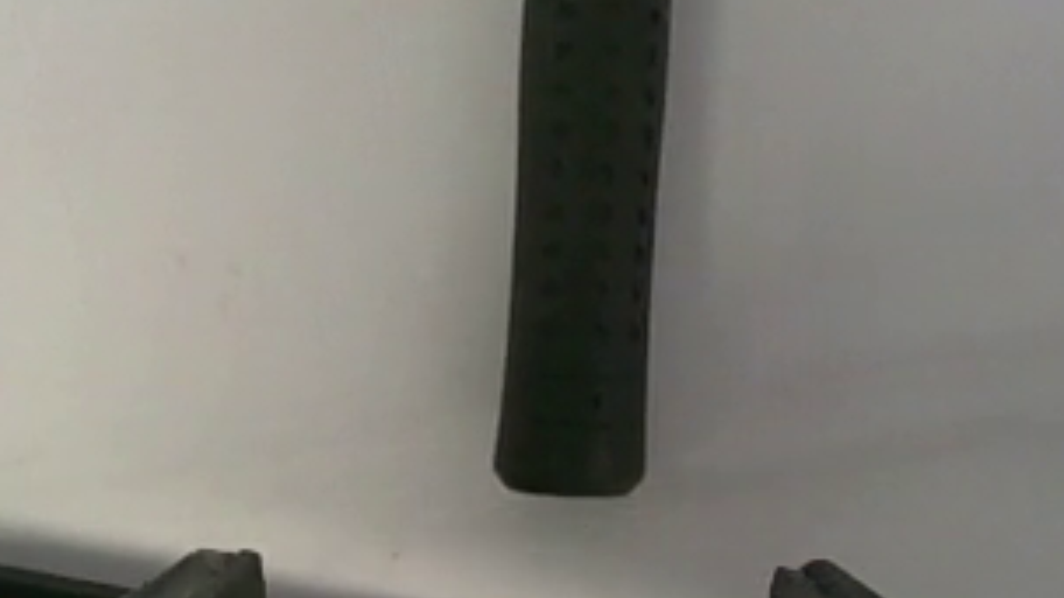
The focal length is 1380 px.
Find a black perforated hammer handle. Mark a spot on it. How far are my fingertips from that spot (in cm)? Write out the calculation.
Where the fingertips would meet: pixel (486, 588), depth: about 14.9 cm
Black perforated hammer handle: pixel (593, 19), depth: about 17.7 cm
Forward = object depth - fingertip depth = 17.7 - 14.9 = 2.8 cm
Right of the fingertips: about 1.3 cm
Down from the fingertips: about -7.0 cm
Total distance = sqrt(forward^2 + right^2 + down^2) = sqrt(2.8^2 + 1.3^2 + (-7.0)^2) = 7.7 cm
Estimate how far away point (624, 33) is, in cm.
17.8
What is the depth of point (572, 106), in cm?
17.8
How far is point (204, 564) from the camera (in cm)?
13.8
